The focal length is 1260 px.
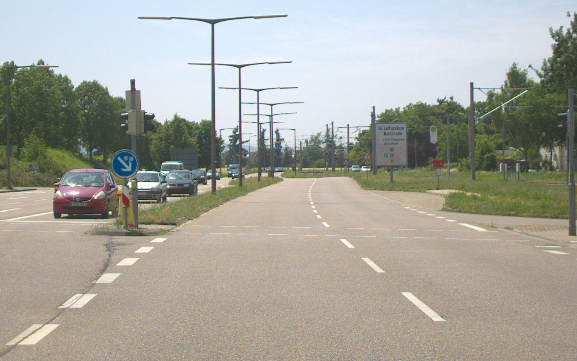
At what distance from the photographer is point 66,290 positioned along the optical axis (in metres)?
15.8

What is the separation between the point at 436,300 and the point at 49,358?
588 centimetres

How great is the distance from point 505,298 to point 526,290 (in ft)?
3.80

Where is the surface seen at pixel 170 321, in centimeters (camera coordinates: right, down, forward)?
(-118, 140, 1260)

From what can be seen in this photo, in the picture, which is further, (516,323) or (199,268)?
(199,268)

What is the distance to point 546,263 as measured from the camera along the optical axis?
68.1 ft

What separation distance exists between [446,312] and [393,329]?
1.65 metres

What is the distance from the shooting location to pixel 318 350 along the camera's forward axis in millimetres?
10642

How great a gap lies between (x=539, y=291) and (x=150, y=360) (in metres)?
7.46

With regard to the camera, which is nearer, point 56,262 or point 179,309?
point 179,309

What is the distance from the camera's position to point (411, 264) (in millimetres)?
20111

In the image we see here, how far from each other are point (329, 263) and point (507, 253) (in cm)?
422

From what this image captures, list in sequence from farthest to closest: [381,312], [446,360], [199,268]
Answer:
[199,268] → [381,312] → [446,360]

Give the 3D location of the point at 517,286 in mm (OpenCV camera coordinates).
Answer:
(3000, 1380, 16574)

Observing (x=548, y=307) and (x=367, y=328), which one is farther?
(x=548, y=307)

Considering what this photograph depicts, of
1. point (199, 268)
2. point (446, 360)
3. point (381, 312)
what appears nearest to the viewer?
point (446, 360)

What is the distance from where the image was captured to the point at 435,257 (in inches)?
855

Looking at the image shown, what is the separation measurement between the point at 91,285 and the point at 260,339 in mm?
5702

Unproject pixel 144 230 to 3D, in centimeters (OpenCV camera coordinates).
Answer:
(-328, 114, 2878)

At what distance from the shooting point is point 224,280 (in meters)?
17.3

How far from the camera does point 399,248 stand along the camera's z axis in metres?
24.0

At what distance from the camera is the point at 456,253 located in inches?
904

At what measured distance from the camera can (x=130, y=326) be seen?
40.1 feet
